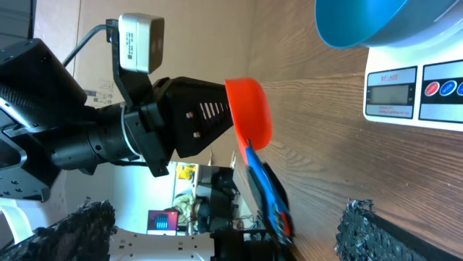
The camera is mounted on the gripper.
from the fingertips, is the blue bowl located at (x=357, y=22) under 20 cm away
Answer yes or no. no
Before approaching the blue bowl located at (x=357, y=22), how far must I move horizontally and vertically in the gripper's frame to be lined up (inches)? right: 6.1 in and up: 2.8 in
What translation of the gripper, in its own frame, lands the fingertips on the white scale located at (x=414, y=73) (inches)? right: 7.6 in, up: 0.9 in and forward: 7.0 in
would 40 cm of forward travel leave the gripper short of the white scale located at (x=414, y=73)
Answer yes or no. no
